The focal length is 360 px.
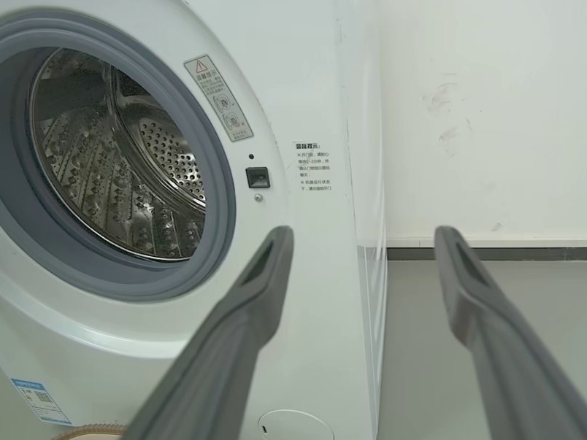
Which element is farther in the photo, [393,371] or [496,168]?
[496,168]

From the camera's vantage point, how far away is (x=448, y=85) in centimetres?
81.1

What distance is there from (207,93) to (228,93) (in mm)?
21

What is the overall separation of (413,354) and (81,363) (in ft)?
1.928

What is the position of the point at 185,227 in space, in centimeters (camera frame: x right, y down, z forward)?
(-22.8, 1.5, 83.2)

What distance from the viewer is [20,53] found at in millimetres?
420

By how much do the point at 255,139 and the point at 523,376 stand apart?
0.335 meters

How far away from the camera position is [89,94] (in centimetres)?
74.2

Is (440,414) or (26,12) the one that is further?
(440,414)

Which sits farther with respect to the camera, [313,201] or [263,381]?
[263,381]

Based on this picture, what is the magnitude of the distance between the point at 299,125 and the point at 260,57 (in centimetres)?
6.4

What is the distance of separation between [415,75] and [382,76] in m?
0.079

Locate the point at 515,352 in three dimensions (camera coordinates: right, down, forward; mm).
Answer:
(45, 27, 67)

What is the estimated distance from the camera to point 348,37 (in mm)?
308

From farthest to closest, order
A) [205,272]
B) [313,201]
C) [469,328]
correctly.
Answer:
1. [205,272]
2. [313,201]
3. [469,328]

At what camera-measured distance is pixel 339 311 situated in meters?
0.418

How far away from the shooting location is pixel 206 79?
356 millimetres

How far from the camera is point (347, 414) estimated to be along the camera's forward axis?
0.503m

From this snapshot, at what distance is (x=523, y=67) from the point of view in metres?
0.744

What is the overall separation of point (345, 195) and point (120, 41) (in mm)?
253

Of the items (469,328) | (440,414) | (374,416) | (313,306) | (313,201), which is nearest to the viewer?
(469,328)

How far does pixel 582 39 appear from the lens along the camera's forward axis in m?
0.683

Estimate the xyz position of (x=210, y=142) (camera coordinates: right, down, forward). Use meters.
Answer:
(-0.082, -0.078, 0.384)
